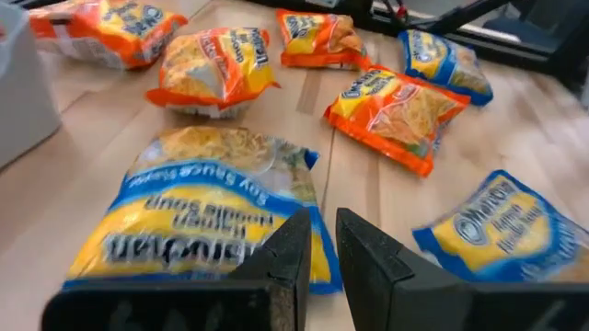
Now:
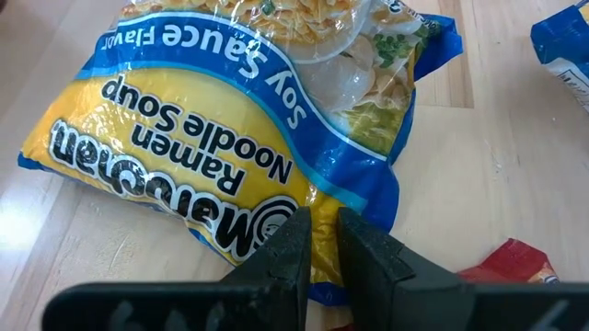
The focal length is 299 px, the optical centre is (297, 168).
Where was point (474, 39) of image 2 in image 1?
[385, 222]
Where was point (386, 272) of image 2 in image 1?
on the gripper
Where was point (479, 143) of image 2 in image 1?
hidden
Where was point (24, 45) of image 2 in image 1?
[68, 170]
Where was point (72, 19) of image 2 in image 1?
[110, 156]
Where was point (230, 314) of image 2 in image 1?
on the gripper
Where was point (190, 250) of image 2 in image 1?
out of view
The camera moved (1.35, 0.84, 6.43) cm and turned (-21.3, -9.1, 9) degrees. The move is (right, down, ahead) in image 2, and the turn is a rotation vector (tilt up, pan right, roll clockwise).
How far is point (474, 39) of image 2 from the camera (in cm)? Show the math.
In image 1: (385, 222)
Lens distortion: small
Corrected for the turn = (385, 222) rotated by (21.3, 9.1, -9) degrees = (440, 90)
Shift in y = 90 - 39 = 51 px
Pixels from centre = 90 - 168 = -78 px
Depth = (focal length × move down - pixels from centre × move ahead) / shift = (299 × 0.84 - (-78) × 6.43) / 51 = (251.16 - (-501.54)) / 51 = 752.7 / 51 = 14.8 cm
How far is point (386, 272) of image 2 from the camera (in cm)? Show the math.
In image 1: it moves with the camera, so can't triangulate
Depth by eye ≈ 6.2 cm
